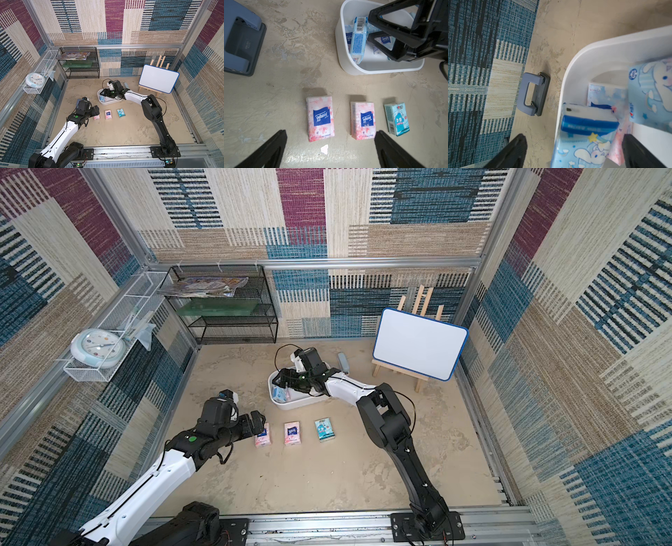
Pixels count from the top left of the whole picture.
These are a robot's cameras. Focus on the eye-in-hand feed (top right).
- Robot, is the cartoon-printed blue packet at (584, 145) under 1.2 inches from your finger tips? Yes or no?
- yes
